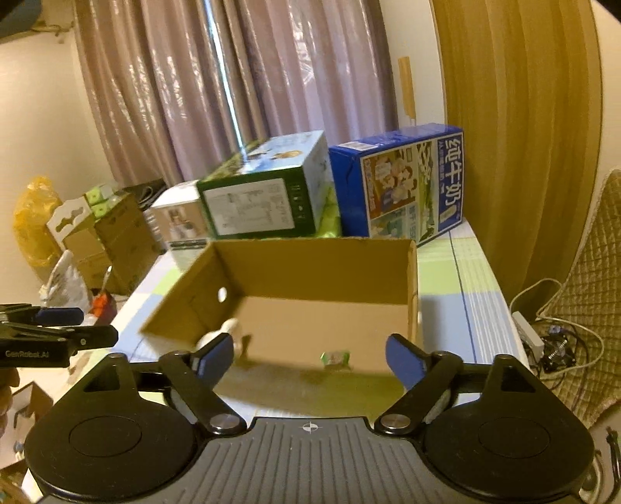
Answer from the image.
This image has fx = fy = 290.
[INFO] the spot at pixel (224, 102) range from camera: 128.1 cm
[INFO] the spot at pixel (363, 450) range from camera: 4.9 cm
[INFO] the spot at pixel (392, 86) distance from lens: 115.3 cm
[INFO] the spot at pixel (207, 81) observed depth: 123.0 cm
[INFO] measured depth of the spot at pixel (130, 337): 51.5 cm
